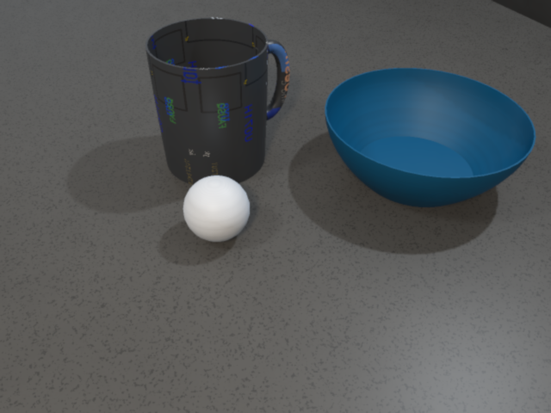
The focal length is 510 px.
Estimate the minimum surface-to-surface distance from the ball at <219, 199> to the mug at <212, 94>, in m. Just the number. 0.025
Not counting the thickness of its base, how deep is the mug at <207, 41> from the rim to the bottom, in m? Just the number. 0.089
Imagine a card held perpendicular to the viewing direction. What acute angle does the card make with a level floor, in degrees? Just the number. 49
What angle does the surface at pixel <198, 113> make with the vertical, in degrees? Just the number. 1
